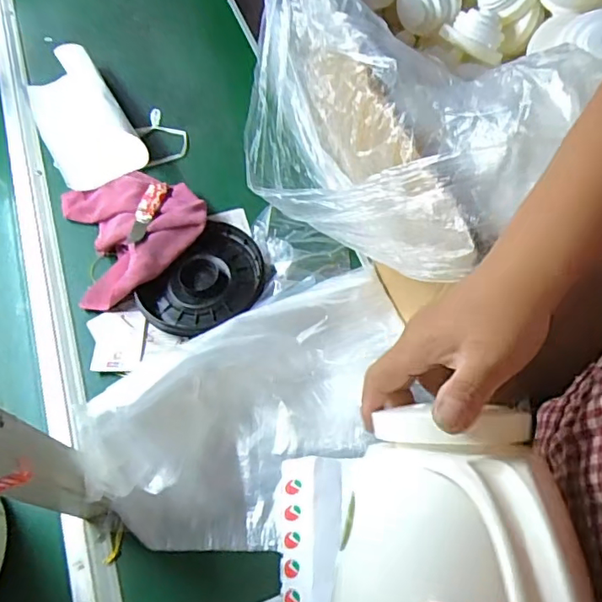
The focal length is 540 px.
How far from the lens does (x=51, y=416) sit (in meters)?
0.535

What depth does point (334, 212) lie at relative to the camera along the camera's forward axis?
52.0cm

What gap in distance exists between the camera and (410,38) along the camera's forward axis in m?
0.760

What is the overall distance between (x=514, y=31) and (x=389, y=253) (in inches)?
16.85

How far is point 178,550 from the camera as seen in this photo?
18.69 inches

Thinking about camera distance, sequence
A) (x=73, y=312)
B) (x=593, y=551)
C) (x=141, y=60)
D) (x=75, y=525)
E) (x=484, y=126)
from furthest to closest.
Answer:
(x=141, y=60) > (x=73, y=312) > (x=75, y=525) > (x=484, y=126) > (x=593, y=551)

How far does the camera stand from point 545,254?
297 mm

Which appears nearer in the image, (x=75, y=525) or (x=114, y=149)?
(x=75, y=525)

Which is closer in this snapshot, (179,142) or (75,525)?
(75,525)

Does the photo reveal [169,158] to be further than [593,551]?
Yes

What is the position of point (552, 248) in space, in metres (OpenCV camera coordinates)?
(0.139, -0.029, 0.296)

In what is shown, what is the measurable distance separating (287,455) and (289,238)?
256 mm

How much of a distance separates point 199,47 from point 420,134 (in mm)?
498

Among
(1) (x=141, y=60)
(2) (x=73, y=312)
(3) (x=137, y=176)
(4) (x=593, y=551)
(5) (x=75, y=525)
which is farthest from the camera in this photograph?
(1) (x=141, y=60)

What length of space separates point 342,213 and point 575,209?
24.3 cm

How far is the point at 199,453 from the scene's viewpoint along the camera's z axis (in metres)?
0.500

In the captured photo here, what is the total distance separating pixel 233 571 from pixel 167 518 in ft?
0.246

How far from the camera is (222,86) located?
0.768m

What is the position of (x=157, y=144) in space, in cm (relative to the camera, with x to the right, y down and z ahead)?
(-19.7, -21.4, 73.5)

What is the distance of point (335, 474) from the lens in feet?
1.577

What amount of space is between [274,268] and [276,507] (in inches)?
10.20

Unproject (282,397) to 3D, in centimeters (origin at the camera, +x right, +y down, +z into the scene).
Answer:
(-1.9, 9.5, 53.0)

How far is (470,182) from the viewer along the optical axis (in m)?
0.425
